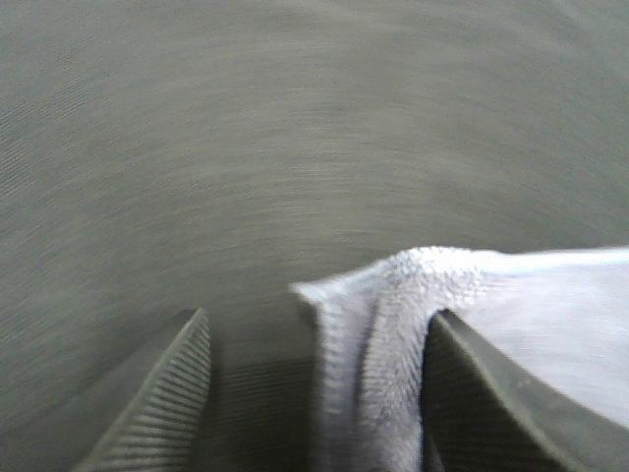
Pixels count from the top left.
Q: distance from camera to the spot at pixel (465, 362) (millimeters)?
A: Approximately 92 mm
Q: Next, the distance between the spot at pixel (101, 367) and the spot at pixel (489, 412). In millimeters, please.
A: Approximately 105 mm
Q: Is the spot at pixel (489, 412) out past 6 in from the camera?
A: No
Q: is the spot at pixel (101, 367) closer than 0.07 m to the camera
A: No
